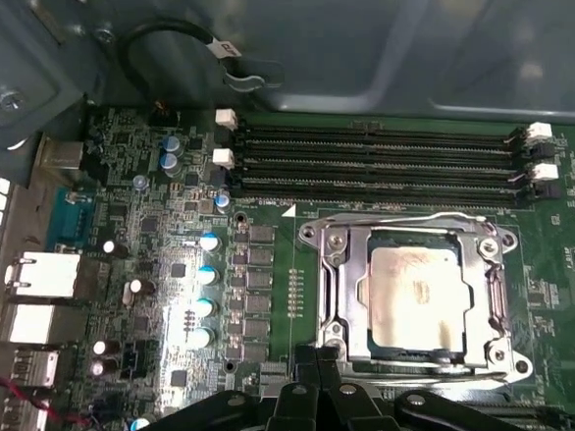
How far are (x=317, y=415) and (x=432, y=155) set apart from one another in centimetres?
13.4

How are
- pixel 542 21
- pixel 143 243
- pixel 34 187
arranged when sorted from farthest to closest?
1. pixel 143 243
2. pixel 34 187
3. pixel 542 21

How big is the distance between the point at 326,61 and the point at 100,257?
0.438 ft

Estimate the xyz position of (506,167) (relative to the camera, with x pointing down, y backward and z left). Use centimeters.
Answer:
(-2.3, -18.8, -10.7)

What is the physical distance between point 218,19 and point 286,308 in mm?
121

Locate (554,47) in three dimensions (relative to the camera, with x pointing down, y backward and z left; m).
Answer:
(-0.065, -0.149, -0.104)

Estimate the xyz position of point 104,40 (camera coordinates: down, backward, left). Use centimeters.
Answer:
(-6.8, -15.0, 7.1)

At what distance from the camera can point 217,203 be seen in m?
0.177

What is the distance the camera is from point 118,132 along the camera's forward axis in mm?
195

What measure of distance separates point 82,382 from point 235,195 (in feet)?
0.337

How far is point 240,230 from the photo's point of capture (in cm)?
18.2

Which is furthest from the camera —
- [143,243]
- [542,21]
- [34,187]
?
[143,243]

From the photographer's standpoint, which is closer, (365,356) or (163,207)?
(365,356)

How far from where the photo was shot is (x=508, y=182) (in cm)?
18.6

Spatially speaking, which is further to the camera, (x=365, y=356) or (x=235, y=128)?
(x=235, y=128)

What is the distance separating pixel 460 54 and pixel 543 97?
58 mm

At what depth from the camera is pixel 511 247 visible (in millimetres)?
180

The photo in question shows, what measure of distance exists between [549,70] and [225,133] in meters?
0.142

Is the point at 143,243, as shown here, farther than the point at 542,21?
Yes

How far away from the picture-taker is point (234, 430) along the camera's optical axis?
10.2cm

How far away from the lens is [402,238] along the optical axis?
0.592ft

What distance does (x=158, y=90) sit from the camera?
0.184 meters

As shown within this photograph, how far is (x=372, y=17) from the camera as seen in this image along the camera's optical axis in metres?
0.141
